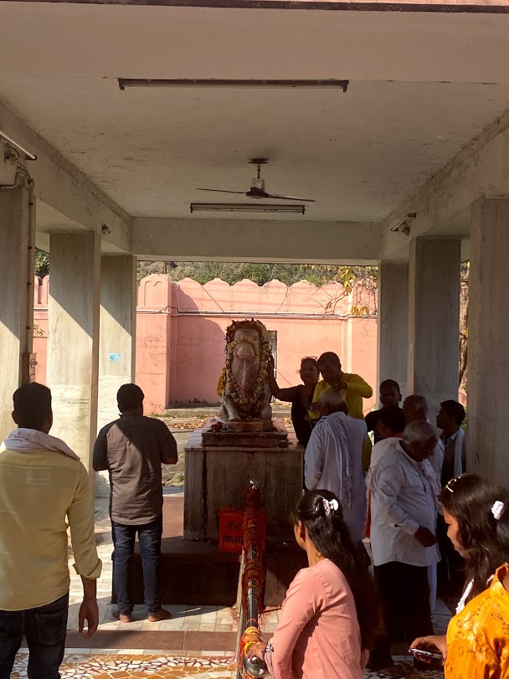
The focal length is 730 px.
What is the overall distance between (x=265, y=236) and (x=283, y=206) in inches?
67.9

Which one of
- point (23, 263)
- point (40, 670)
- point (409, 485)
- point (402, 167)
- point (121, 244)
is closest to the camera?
point (40, 670)

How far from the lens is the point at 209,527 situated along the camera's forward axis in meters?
6.53

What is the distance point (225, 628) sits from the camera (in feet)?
18.3

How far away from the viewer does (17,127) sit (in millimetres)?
5840

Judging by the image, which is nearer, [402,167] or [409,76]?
[409,76]

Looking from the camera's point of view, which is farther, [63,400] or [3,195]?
[63,400]

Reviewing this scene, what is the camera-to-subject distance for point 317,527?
273cm

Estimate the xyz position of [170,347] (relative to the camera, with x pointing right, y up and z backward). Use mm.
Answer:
(-2480, -247, -21594)

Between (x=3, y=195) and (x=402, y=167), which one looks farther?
(x=402, y=167)

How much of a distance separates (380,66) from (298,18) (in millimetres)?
702

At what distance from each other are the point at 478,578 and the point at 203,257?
8.83 m

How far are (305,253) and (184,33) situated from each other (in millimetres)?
7310

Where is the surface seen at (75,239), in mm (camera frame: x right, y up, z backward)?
(-2032, 1132, -8328)

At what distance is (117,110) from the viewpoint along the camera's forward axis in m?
5.63

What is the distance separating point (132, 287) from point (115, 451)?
5.70m

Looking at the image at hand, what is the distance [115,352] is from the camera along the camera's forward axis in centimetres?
1081

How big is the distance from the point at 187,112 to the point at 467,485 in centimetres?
404

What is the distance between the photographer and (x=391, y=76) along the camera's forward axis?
389 centimetres

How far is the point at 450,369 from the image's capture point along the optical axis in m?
8.38

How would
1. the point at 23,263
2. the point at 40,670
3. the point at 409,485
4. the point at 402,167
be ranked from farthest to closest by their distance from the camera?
the point at 402,167
the point at 23,263
the point at 409,485
the point at 40,670

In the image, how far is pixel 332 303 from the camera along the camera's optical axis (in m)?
21.5

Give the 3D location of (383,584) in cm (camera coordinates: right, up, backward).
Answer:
(86, -164, -489)
